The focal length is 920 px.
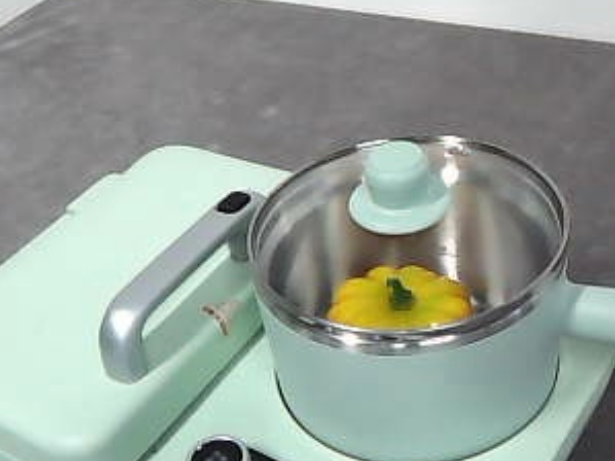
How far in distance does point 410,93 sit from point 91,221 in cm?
35.3

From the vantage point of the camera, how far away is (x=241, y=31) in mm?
1008

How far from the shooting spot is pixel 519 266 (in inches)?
18.32

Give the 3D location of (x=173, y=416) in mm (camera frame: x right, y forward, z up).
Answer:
(-73, 497, -102)

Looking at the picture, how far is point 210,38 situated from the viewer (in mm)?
1010

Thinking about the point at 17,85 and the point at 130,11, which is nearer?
the point at 17,85

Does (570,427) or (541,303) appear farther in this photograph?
(570,427)

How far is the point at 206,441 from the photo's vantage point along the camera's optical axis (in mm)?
466

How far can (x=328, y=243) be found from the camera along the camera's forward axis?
49.9 cm

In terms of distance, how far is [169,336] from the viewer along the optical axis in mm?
499

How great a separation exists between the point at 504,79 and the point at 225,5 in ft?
1.21

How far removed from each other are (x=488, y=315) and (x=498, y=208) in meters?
0.09

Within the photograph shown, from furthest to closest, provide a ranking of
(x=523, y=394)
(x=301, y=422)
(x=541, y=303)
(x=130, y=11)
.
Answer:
(x=130, y=11) > (x=301, y=422) > (x=523, y=394) > (x=541, y=303)

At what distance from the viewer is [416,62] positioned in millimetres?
895

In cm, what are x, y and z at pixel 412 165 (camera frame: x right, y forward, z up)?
(4.9, 43.9, 3.0)

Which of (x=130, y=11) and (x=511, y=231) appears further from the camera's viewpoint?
(x=130, y=11)

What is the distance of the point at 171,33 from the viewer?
1030 mm

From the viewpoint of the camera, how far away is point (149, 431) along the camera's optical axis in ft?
1.59

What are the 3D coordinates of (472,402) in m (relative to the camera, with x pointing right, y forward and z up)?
(0.077, 0.435, -0.081)

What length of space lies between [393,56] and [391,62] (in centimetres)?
1.3

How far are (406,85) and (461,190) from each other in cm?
38.9

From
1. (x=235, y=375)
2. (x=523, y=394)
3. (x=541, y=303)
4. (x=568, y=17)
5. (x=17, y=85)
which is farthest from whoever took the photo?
(x=17, y=85)

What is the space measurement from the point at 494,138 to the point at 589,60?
0.14 meters
